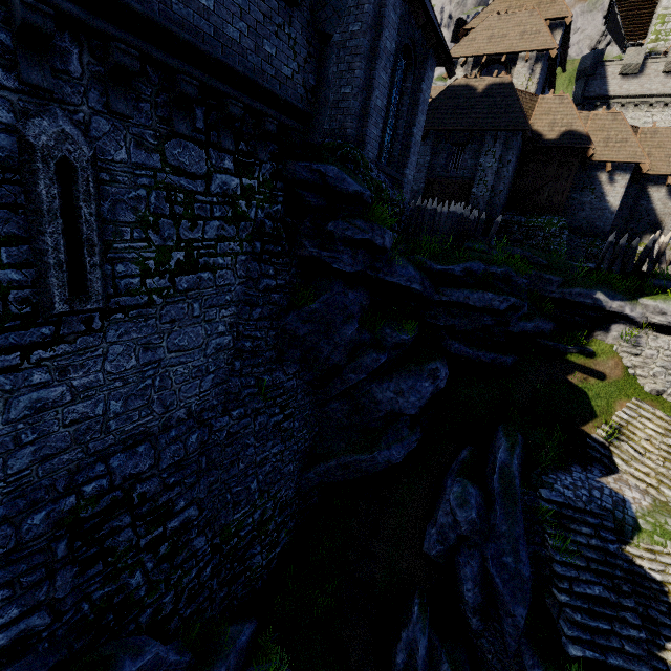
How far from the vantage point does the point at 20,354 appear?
4902mm

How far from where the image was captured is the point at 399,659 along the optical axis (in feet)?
32.8

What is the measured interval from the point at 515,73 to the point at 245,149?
78.3ft

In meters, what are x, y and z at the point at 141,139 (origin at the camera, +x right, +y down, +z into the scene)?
(-3.15, -3.17, 5.43)

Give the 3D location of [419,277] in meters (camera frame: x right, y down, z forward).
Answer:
(3.07, -2.12, 12.22)

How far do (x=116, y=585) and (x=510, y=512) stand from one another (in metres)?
10.3

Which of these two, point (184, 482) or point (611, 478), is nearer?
point (184, 482)

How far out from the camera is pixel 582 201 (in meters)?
21.5

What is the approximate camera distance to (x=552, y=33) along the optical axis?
22875mm

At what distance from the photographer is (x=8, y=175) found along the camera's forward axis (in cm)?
427

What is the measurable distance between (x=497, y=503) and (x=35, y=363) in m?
12.0

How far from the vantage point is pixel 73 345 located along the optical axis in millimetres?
5465

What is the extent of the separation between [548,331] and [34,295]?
17.3 metres

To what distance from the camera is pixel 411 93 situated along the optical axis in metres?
12.5

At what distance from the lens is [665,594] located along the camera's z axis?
9422 mm

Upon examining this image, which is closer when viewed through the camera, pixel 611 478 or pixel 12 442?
pixel 12 442

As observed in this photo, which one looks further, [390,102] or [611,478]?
[611,478]

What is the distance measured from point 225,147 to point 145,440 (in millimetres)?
6243

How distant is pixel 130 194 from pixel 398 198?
989 centimetres

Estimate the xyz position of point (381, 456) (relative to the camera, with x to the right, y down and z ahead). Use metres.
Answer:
(1.62, 4.29, 11.90)

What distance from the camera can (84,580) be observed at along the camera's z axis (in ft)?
20.6

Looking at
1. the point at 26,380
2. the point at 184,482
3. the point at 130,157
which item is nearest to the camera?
the point at 26,380

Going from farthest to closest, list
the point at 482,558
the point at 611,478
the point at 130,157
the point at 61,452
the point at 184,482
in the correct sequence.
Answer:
the point at 611,478, the point at 482,558, the point at 184,482, the point at 61,452, the point at 130,157
